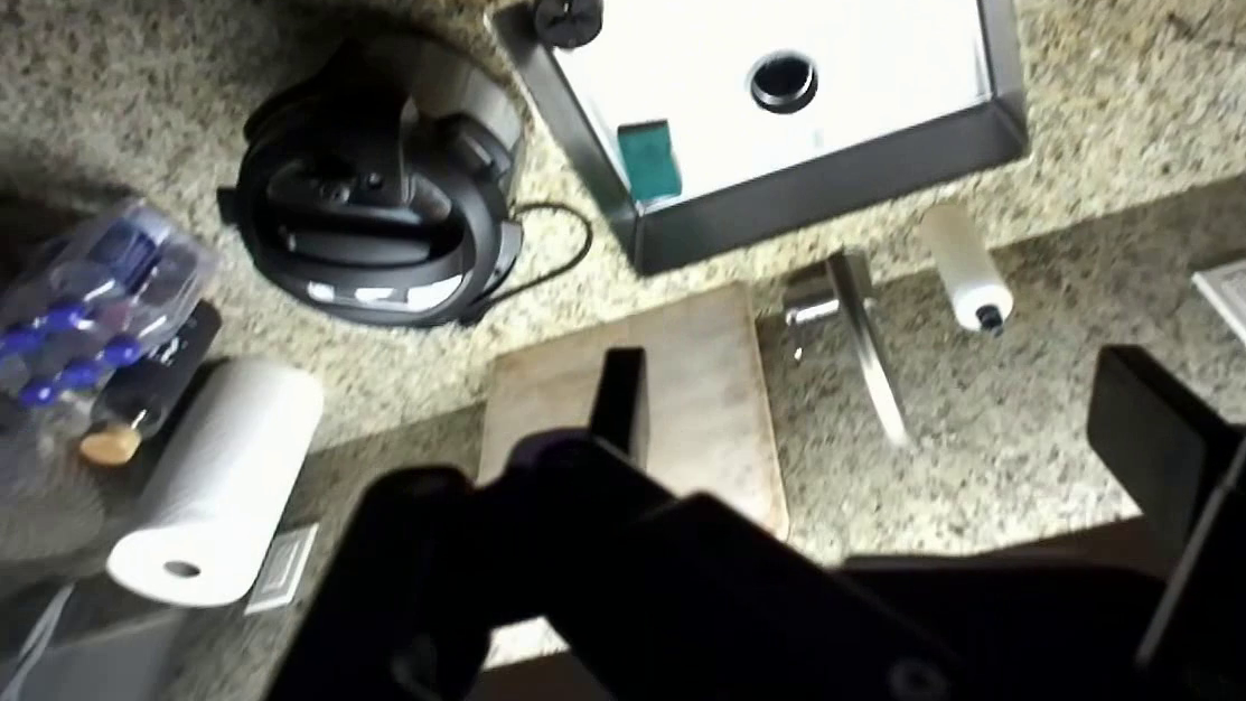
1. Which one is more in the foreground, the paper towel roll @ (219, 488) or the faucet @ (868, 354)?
The faucet
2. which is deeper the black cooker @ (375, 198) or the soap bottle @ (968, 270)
The soap bottle
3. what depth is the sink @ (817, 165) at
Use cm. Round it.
116 cm
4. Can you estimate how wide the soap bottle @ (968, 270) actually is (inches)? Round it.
3 in
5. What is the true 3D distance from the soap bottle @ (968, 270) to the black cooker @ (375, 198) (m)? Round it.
0.65 m
